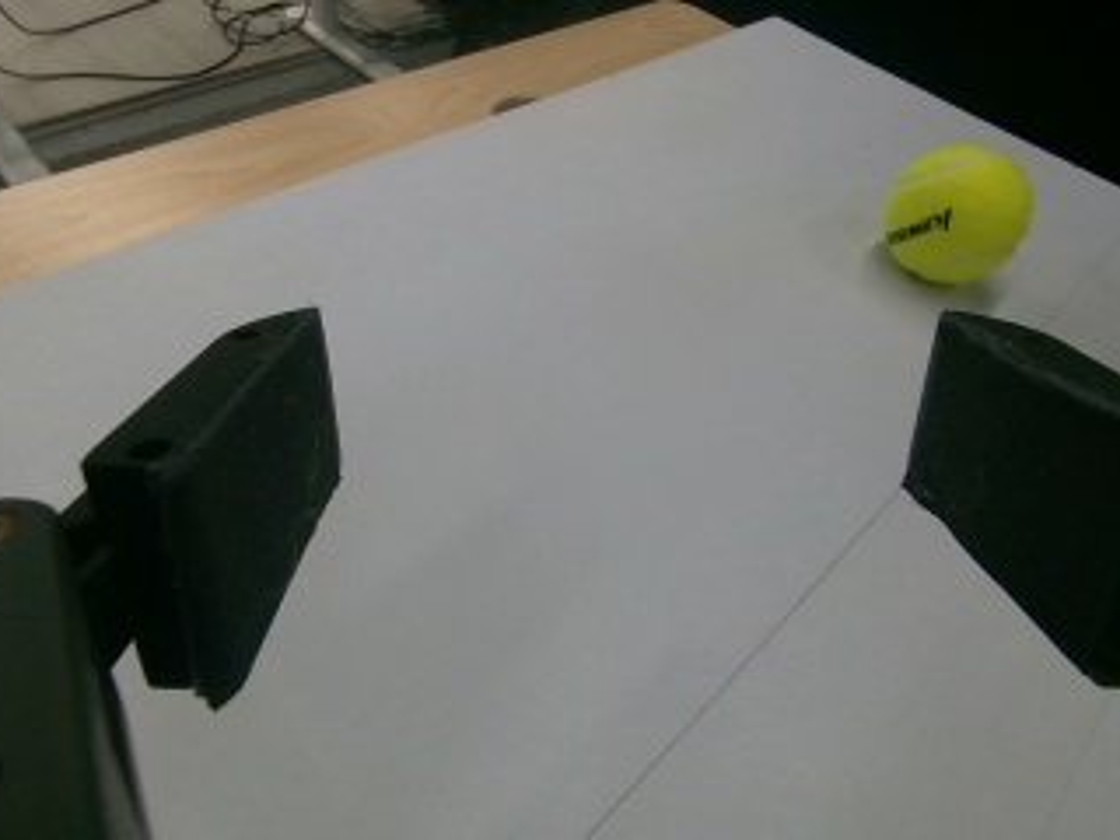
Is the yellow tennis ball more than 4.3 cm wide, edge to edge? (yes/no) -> Yes
